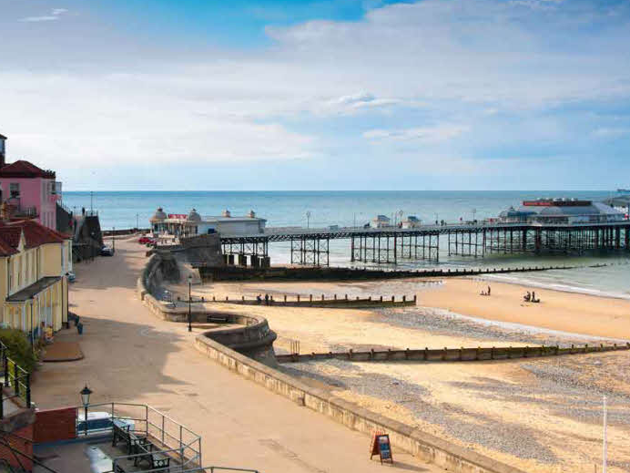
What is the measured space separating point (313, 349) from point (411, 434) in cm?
2148

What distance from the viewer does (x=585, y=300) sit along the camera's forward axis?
6093cm

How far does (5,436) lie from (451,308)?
153 ft

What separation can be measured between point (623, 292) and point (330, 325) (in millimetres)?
33467

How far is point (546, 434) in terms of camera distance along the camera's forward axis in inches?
964

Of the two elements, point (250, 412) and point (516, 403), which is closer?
point (250, 412)

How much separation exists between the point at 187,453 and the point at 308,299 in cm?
4177

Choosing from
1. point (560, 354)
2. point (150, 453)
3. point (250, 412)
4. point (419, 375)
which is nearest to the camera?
point (150, 453)

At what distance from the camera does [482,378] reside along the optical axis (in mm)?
33047

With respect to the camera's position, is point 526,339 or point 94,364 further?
point 526,339

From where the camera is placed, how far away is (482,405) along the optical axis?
28252mm

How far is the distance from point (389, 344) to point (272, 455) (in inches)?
970

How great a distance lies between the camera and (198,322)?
110 feet

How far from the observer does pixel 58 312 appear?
32026 mm

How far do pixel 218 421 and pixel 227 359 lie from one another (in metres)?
6.02

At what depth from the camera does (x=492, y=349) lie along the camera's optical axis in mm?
37649

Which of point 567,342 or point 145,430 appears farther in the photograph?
point 567,342

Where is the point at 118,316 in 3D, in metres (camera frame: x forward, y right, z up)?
(35.50, -8.93, -3.65)

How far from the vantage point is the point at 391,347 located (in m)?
39.5

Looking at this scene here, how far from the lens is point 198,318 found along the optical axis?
3349 centimetres

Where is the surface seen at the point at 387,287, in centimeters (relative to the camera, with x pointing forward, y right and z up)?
(6901, 645, -454)

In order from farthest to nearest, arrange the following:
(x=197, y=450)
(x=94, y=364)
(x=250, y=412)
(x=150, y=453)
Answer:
(x=94, y=364) > (x=250, y=412) > (x=197, y=450) > (x=150, y=453)

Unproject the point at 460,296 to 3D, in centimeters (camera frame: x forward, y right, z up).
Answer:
(6279, 1179, -488)
